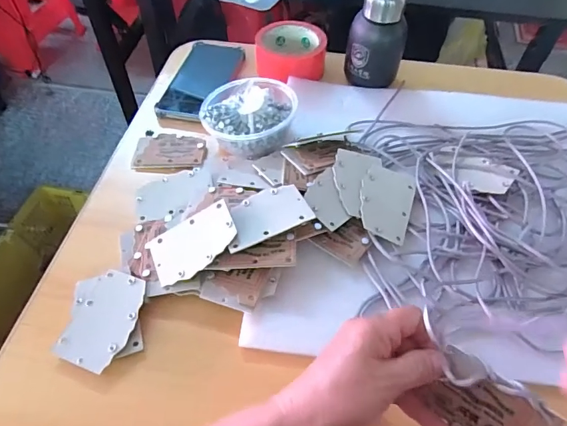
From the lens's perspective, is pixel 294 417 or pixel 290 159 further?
pixel 290 159

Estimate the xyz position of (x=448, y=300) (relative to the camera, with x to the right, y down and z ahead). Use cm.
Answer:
(14.8, 7.8, 38.5)

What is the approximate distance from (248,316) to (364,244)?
5.13 inches

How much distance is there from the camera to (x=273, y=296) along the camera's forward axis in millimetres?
391

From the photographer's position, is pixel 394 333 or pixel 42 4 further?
pixel 42 4

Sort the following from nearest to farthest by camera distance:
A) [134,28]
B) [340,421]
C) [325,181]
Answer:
[340,421], [325,181], [134,28]

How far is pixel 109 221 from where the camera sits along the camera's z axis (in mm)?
451

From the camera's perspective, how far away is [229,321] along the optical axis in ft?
1.249

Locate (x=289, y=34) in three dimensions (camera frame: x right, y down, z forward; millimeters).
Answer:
(9, -261, 630)

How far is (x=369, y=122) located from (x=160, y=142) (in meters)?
0.257

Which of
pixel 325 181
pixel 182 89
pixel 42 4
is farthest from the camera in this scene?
pixel 42 4

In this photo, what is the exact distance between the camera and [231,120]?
1.567 feet

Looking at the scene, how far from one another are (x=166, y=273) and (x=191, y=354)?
0.077m

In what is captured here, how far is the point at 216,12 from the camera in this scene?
4.085 ft

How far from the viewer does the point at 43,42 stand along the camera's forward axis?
1.817 meters

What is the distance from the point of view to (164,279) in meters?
0.397

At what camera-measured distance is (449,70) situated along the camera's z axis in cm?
62.2

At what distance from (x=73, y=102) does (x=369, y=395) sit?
174.9cm

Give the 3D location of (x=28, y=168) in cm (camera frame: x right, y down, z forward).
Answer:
(-84.6, -14.9, 143.2)

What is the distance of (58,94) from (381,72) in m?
1.519

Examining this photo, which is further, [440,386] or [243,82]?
[243,82]

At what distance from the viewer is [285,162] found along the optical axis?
0.469 meters

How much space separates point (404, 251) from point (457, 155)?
14.8cm
